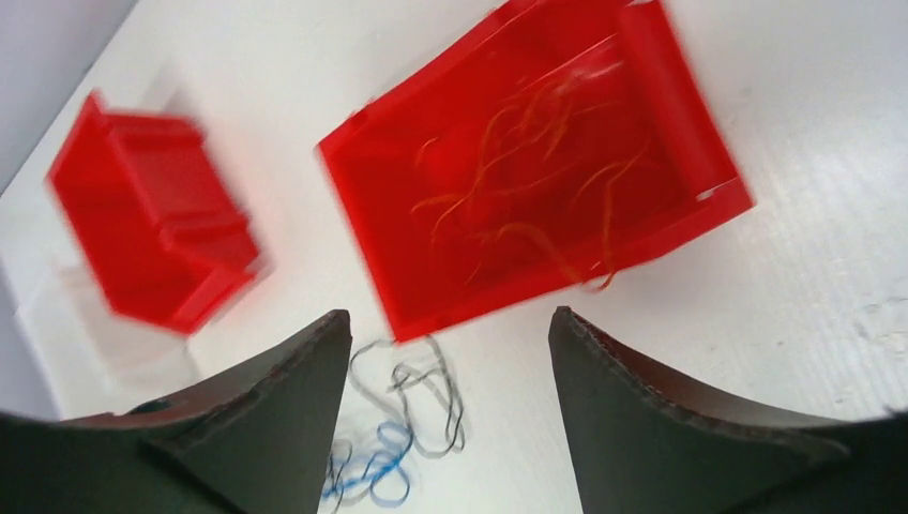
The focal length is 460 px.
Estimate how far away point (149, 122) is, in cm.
37.4
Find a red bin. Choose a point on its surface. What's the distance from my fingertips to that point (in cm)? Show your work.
Where the fingertips would meet: pixel (450, 316), depth ≈ 14.9 cm
Red bin: pixel (159, 224), depth ≈ 33.5 cm
Forward = object depth - fingertip depth = 33.5 - 14.9 = 18.6 cm
Right of the fingertips ≈ -21.5 cm
Down from the fingertips ≈ -4.5 cm
Total distance = sqrt(forward^2 + right^2 + down^2) = sqrt(18.6^2 + (-21.5)^2 + (-4.5)^2) = 28.8 cm
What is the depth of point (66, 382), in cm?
47.6
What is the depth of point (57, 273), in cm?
42.8
